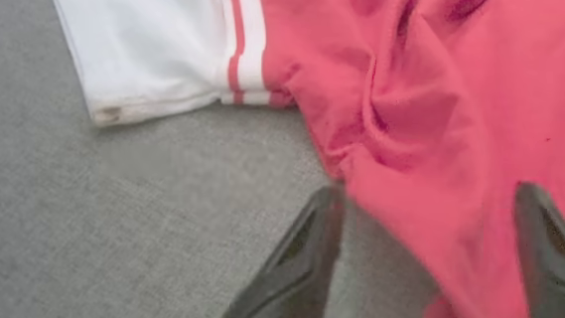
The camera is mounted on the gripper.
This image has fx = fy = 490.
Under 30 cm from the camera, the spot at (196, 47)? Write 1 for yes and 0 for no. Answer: 1
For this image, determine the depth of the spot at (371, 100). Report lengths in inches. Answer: Roughly 7.0 in.
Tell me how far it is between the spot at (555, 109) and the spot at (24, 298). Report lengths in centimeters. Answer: Roughly 17.7 cm in a straight line.
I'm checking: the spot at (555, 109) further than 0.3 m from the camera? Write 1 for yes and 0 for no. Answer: 0
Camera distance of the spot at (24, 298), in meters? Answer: About 0.169 m from the camera.
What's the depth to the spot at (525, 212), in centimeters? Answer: Approximately 8.7 cm.
